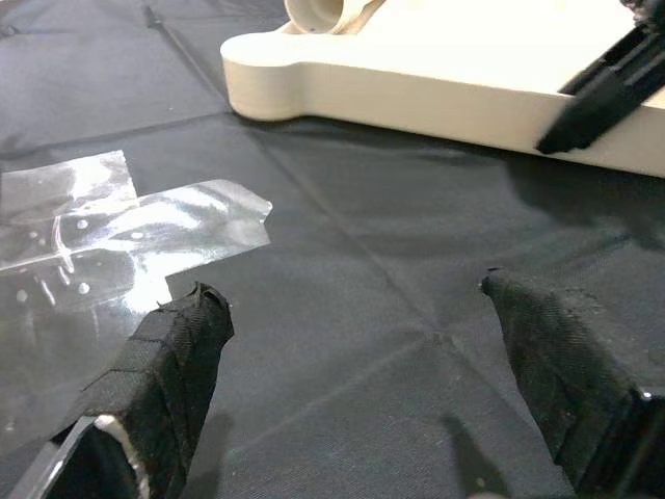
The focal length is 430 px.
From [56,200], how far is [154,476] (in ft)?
0.745

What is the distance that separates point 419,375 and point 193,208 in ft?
0.503

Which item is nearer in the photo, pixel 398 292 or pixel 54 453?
pixel 54 453

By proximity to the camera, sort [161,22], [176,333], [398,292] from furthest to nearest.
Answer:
1. [161,22]
2. [398,292]
3. [176,333]

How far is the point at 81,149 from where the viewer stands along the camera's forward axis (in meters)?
0.280

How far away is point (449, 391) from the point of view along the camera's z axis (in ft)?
0.559

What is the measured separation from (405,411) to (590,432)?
10.3cm

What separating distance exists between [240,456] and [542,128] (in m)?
0.241

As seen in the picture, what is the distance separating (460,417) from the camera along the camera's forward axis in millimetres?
163

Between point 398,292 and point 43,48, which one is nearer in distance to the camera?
point 398,292

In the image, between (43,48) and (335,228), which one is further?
(43,48)

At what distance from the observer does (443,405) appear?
0.166m

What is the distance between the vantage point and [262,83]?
0.284m

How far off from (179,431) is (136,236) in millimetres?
171

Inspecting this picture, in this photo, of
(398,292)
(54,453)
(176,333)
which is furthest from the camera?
(398,292)

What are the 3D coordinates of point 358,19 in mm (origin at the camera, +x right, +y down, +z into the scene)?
(22, -187, 346)

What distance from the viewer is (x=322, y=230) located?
23.5 cm

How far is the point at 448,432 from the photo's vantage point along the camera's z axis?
6.25 inches

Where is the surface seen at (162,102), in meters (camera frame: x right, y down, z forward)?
(-0.132, -0.114, 0.331)

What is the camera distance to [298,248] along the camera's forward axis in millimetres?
223

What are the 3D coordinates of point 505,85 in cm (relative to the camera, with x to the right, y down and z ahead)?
(10.2, -9.5, 24.6)

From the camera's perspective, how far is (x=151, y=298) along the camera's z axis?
7.72 inches

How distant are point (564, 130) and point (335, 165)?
0.448 ft
